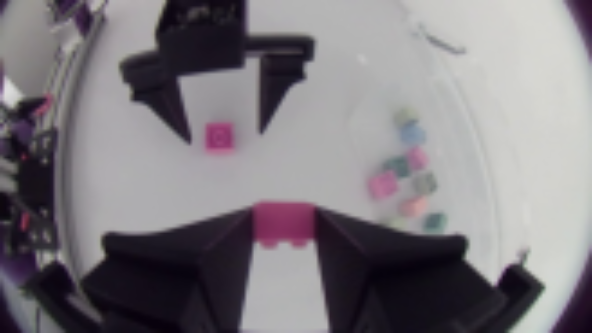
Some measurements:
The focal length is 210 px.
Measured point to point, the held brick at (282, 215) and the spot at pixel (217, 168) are 0.154 m apart.
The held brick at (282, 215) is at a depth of 0.097 m.
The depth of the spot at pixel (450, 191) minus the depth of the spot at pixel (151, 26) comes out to -0.140 m.
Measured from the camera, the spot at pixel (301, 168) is 0.255 m away.
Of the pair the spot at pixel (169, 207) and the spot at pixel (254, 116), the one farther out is the spot at pixel (254, 116).
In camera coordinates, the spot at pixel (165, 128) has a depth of 0.227 m.
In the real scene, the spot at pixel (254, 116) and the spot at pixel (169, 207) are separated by 0.152 m, point to point.
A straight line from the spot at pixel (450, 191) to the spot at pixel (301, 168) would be 0.169 m long.
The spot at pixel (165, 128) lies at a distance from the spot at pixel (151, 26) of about 0.225 m.
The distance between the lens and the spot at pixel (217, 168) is 0.230 m.
